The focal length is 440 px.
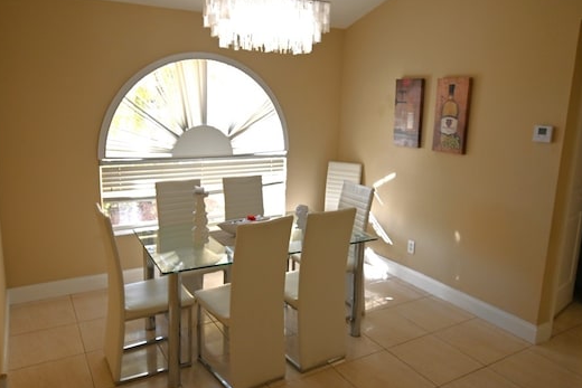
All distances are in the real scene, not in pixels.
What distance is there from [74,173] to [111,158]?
326mm

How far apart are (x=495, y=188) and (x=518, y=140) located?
0.40 metres

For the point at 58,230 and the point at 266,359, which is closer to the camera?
the point at 266,359

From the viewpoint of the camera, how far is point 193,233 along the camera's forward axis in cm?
298

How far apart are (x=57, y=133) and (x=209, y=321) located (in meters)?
1.93

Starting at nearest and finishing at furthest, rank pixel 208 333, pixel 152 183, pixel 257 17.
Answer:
pixel 257 17, pixel 208 333, pixel 152 183

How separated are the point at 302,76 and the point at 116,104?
1.90m

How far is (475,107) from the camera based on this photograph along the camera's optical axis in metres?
3.51

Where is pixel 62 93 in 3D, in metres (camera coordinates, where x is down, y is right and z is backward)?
(-0.81, -1.83, -3.42)

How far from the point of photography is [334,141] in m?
4.92

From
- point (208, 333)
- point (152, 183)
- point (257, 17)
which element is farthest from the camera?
point (152, 183)

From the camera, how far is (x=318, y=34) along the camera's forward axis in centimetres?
266

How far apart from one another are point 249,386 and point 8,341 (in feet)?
5.72

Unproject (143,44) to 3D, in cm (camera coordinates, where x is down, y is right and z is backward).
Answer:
(-128, -125, -366)

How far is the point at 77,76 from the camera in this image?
11.3 ft

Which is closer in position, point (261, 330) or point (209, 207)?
point (261, 330)

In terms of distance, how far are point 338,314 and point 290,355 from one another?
439mm

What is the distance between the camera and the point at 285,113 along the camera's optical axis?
14.8 feet

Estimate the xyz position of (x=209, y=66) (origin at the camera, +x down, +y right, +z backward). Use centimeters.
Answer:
(-119, -76, -405)

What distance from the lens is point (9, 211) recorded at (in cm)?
337

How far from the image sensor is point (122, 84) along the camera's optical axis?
143 inches

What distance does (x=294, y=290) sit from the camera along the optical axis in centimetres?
285

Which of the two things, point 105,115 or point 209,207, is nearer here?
point 105,115
